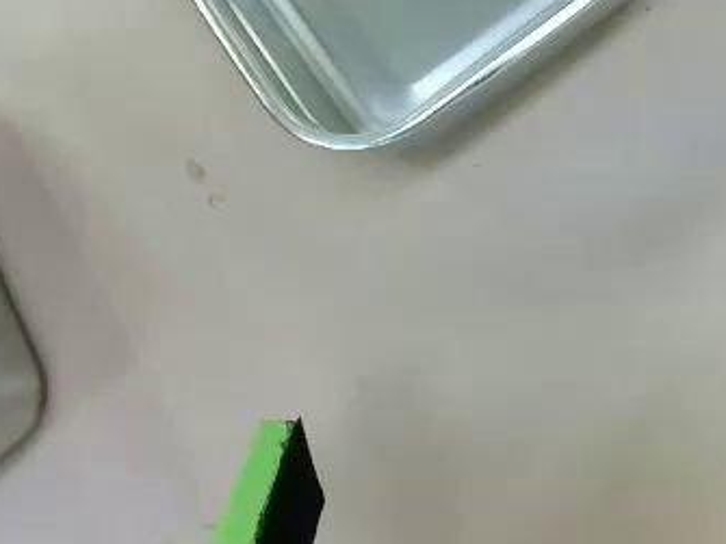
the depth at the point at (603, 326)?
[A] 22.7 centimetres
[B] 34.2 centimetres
A
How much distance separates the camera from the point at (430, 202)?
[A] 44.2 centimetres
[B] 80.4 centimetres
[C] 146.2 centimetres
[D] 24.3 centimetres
D
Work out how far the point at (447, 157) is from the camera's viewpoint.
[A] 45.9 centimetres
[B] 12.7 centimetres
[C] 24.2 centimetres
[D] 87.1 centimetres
C
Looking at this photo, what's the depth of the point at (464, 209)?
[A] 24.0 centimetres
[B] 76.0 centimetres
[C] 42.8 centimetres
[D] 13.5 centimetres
A
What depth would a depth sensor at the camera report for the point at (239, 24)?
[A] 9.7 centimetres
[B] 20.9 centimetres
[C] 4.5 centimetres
B
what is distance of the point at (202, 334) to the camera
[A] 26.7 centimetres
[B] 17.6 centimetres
A
